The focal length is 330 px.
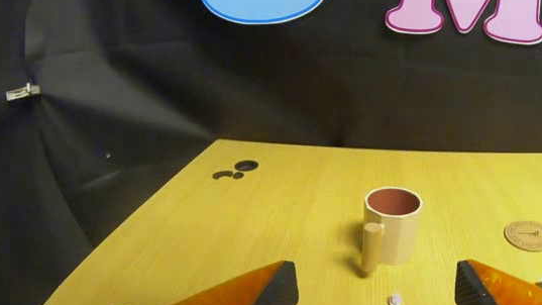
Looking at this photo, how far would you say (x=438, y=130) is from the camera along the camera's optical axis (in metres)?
0.637

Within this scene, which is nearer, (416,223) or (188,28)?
(416,223)

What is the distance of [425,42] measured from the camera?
1.790 feet

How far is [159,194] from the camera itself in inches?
23.54

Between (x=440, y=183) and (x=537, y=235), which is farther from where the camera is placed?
(x=440, y=183)

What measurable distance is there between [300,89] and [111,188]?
1.854 feet

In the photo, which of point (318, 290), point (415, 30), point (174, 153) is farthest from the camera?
point (174, 153)

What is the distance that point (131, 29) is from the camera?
69.6 centimetres

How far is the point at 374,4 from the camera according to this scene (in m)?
0.535

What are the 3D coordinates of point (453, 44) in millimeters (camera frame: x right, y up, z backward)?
(348, 243, -527)

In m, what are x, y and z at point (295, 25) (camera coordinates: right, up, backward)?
(0.036, 0.286, -0.607)

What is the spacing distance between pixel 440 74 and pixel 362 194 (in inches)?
12.58

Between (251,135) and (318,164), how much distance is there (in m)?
0.198

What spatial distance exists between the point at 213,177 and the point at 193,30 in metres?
0.361

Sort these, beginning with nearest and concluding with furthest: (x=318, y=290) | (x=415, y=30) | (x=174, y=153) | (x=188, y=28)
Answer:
(x=318, y=290)
(x=415, y=30)
(x=188, y=28)
(x=174, y=153)

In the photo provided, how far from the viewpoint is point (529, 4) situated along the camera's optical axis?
413mm

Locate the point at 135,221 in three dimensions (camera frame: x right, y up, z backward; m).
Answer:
(-0.243, -0.134, -0.519)

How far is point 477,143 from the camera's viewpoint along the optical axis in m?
0.620

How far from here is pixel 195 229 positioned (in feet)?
1.623

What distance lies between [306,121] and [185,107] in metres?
0.306

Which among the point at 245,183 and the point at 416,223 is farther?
the point at 245,183

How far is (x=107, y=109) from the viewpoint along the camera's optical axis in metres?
0.757

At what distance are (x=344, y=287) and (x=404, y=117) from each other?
0.448 meters
